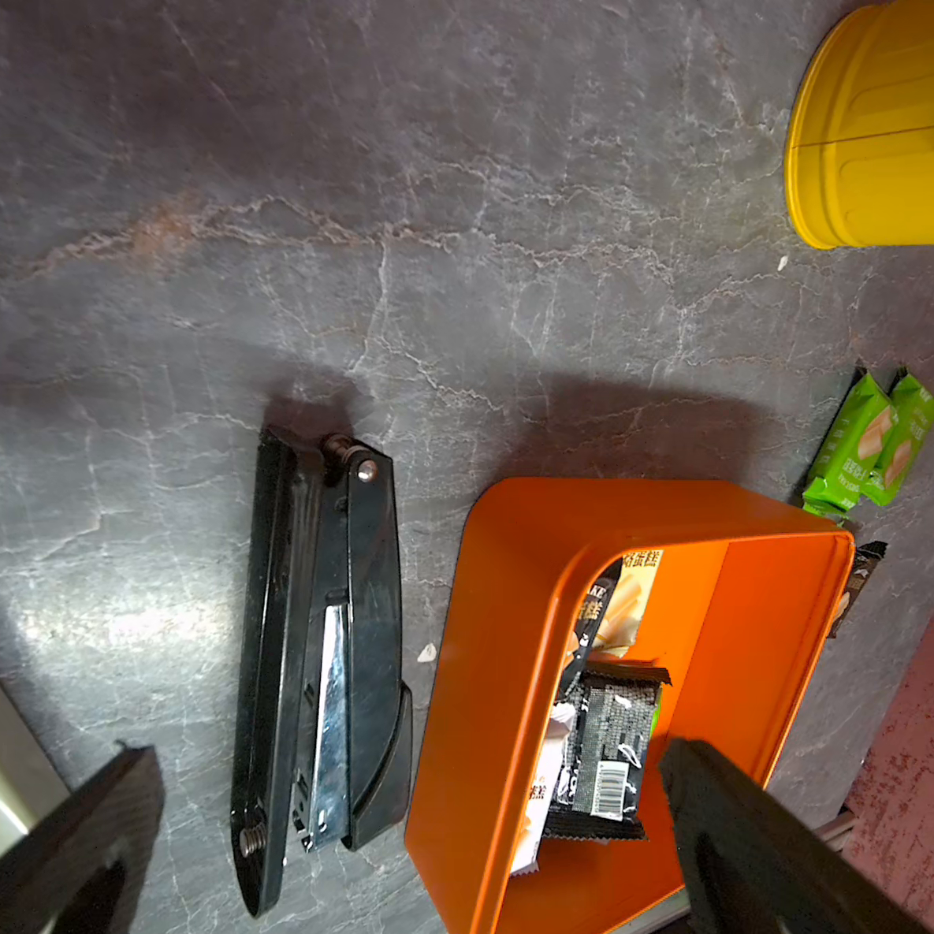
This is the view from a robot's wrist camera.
Scanning the image like a line of Arabic text, which would you come to first, the long black metal stapler or the green packet near x=917, y=408? Return JSON.

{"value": "the green packet"}

If both were identical tools, which would look smaller to this wrist camera, the green packet near x=917, y=408 or the long black metal stapler? Return JSON.

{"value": "the green packet"}

If the robot pushed the long black metal stapler sideways toward the green packet near x=917, y=408, would it push to the left or right, as seen by the camera? Return JSON.

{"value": "right"}

